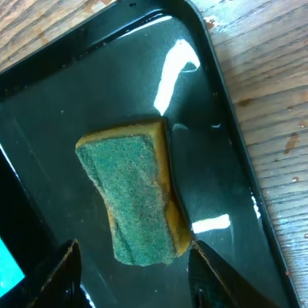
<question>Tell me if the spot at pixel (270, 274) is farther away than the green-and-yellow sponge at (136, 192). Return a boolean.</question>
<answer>True</answer>
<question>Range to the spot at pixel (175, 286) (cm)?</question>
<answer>23.5 cm.</answer>
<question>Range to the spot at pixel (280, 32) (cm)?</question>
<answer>15.4 cm.</answer>
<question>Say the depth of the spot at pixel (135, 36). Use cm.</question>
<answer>16.8 cm.</answer>
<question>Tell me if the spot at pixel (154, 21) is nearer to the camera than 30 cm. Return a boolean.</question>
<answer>True</answer>
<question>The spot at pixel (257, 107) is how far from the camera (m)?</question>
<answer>0.171 m.</answer>
